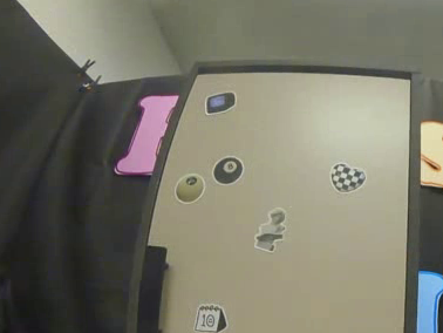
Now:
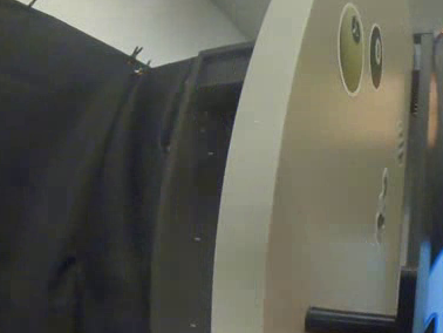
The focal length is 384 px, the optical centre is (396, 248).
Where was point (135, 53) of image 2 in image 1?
[86, 66]
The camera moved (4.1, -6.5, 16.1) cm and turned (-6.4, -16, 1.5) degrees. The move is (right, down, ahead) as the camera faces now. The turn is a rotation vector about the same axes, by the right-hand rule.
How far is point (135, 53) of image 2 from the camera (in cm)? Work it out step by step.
Same point in image 1: (86, 66)
Lens distortion: too large to triangulate
Depth by eye ≈ 108.3 cm
